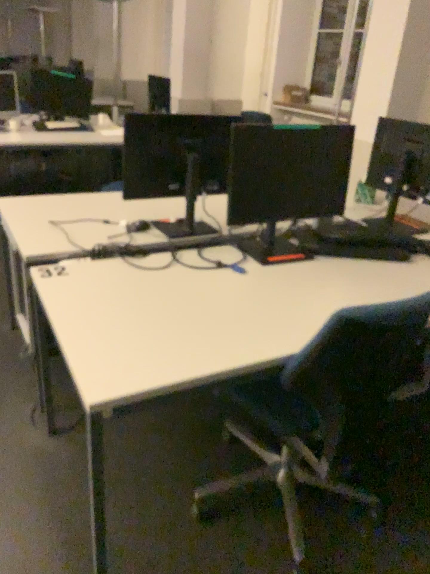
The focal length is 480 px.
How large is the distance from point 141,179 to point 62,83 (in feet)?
9.42

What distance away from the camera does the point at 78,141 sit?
13.9 ft

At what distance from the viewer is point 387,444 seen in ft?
6.69

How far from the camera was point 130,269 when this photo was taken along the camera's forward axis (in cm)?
176

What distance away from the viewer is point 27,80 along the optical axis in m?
4.23

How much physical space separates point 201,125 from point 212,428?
51.3 inches

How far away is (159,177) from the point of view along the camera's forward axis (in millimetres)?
2047

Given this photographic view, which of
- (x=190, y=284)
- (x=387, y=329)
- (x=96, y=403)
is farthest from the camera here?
(x=190, y=284)

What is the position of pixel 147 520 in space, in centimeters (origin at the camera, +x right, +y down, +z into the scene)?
(-23, 81, 165)

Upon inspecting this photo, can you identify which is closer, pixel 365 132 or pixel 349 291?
pixel 349 291

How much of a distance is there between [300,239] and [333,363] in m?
0.96

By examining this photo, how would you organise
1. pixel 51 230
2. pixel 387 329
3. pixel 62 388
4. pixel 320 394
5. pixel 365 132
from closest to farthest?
1. pixel 387 329
2. pixel 320 394
3. pixel 62 388
4. pixel 51 230
5. pixel 365 132

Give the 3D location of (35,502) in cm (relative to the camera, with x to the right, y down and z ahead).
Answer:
(-62, 77, 169)

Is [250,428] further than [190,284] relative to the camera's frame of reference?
Yes

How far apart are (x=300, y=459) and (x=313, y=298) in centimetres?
62

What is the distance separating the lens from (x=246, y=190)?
1804 mm

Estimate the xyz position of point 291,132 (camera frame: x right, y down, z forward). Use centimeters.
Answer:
(29, -55, 180)

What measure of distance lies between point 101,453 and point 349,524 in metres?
0.94

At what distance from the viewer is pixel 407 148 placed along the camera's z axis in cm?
235

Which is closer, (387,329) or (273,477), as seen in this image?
(387,329)

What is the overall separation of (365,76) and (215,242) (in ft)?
7.09

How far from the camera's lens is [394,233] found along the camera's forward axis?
2.19 metres

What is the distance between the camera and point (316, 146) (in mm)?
1859
